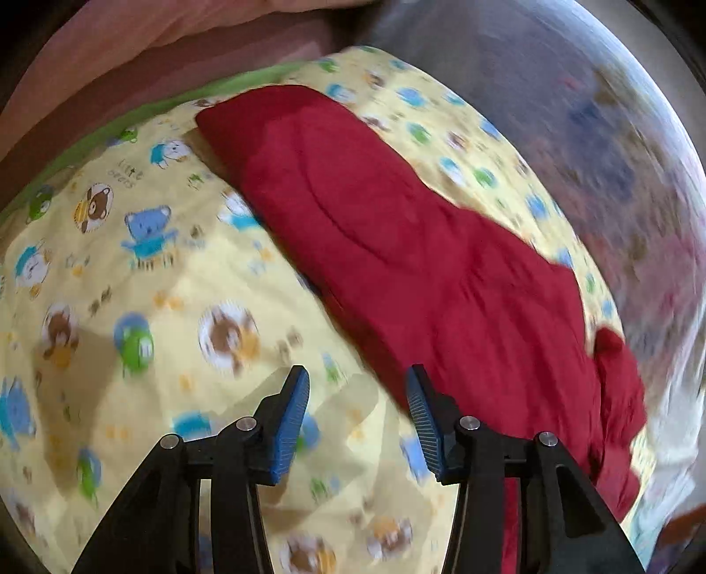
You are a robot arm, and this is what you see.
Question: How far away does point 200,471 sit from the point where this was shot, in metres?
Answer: 0.057 m, roughly.

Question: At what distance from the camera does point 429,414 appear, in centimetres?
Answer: The camera is 8.2 cm from point 429,414.

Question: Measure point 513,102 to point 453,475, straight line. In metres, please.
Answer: They're about 0.516 m apart.

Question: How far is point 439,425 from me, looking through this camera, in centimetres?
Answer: Point 439,425 sits about 7.6 cm away.

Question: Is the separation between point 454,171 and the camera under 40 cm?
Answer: Yes.

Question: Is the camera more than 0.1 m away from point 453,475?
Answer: No.

